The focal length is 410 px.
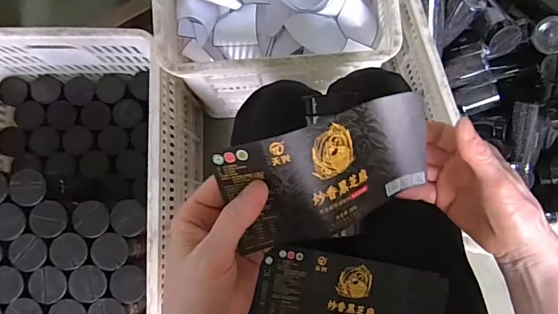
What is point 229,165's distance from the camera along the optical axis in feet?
0.97

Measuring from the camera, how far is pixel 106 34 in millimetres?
744

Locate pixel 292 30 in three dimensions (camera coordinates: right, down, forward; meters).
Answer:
(0.029, -0.245, 0.806)

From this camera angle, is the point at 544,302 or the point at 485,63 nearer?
the point at 544,302

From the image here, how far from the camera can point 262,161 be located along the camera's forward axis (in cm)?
28.9

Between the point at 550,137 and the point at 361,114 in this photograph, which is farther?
the point at 550,137

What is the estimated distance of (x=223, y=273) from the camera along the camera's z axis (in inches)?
10.81

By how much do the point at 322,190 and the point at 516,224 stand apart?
6.37 inches

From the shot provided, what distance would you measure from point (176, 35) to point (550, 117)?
0.72 m

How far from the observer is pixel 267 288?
0.43 metres

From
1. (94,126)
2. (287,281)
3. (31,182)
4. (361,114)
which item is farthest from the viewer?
(94,126)

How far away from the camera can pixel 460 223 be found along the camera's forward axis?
0.37 metres

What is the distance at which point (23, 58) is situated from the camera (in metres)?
0.85

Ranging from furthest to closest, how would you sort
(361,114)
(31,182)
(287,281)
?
(31,182) > (287,281) > (361,114)

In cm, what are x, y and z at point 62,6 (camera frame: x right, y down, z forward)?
(-55.4, -38.4, 112.5)

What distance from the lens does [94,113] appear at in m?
0.90

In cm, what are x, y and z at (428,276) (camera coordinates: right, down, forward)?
(16.0, 12.8, 41.9)

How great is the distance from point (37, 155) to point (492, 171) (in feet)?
2.94

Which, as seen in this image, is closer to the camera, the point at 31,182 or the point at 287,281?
the point at 287,281

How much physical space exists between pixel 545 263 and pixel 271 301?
26.4 centimetres

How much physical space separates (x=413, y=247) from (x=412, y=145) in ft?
0.55

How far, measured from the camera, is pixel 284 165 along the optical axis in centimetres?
28.8

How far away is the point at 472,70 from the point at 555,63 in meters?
0.15
